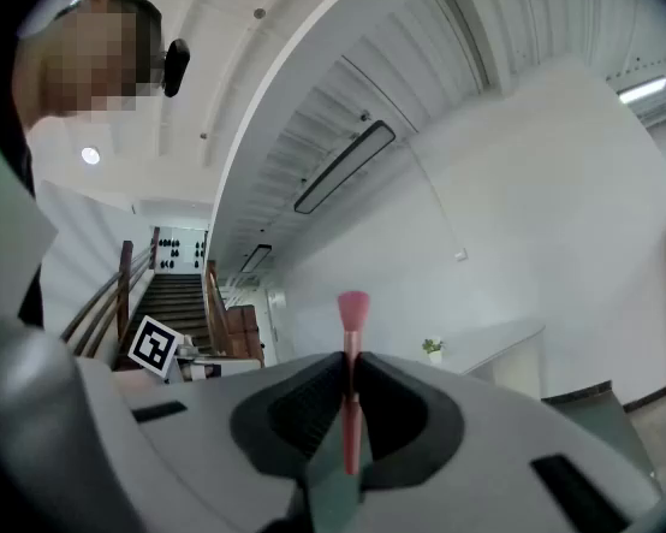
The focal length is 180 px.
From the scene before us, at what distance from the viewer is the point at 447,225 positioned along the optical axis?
1280 mm

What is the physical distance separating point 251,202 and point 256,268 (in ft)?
7.052

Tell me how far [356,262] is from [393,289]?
572 millimetres

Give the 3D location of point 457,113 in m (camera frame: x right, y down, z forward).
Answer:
(1.112, -1.434, 1.122)

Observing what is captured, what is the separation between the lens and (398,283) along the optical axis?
1635 mm

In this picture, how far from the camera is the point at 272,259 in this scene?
12.742 ft

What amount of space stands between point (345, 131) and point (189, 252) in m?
6.325

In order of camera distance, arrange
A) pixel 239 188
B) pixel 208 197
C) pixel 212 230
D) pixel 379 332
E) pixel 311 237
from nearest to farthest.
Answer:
1. pixel 239 188
2. pixel 379 332
3. pixel 212 230
4. pixel 311 237
5. pixel 208 197

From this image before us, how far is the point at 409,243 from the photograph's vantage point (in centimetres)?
155.7

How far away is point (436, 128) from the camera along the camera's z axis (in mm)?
1295

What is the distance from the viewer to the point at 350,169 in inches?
54.93

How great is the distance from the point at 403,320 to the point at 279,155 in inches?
77.67

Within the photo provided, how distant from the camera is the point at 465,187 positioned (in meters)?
1.150

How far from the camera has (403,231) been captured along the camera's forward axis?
1.609 meters

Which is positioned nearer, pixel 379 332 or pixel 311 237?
pixel 379 332

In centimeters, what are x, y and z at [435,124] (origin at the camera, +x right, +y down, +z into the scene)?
(96.3, -139.4, 130.0)

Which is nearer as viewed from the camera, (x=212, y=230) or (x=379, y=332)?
(x=379, y=332)

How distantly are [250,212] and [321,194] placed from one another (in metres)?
1.146

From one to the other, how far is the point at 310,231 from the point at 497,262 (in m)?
2.435

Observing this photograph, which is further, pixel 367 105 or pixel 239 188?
pixel 239 188

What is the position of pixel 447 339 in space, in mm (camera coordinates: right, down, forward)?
(930, 616, 1249)

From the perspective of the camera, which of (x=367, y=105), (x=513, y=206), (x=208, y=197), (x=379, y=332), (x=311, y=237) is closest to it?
(x=513, y=206)

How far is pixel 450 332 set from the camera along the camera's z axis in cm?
123.8
